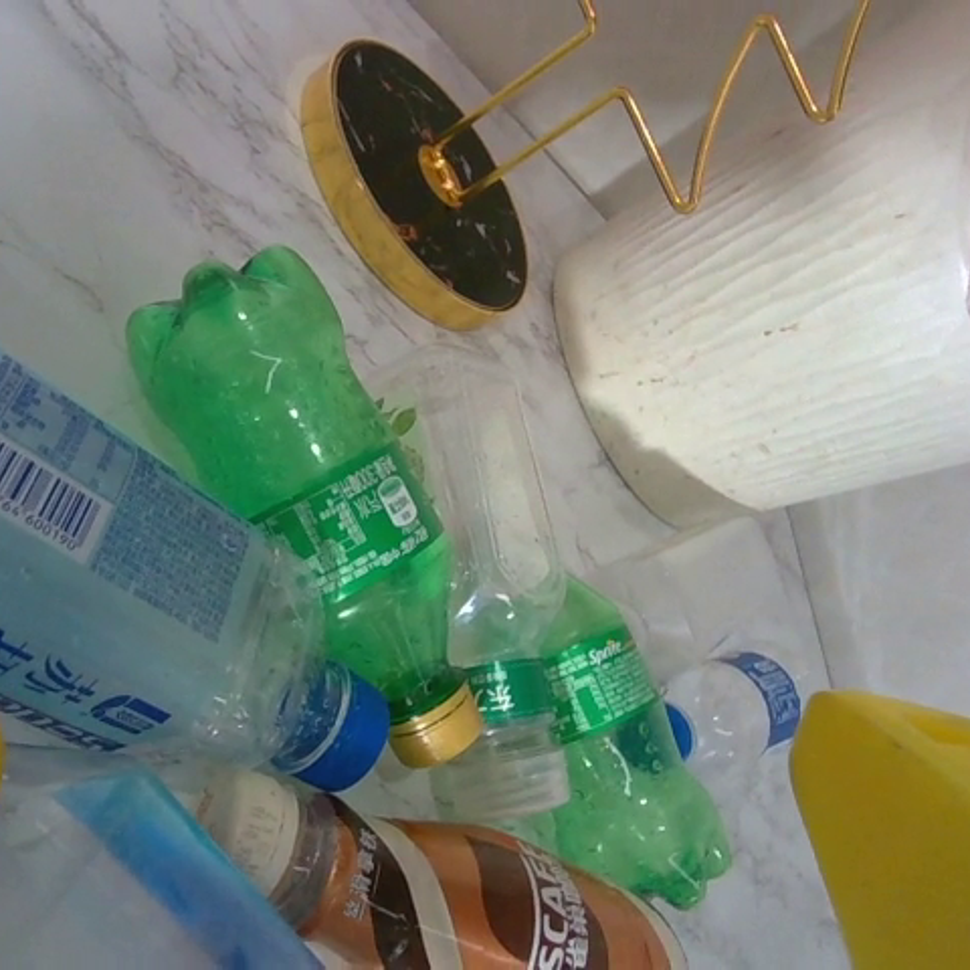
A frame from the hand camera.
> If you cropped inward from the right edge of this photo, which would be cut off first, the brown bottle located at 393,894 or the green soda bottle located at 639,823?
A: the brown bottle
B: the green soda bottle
B
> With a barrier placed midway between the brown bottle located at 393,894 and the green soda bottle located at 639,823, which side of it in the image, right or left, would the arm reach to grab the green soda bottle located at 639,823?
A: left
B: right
B
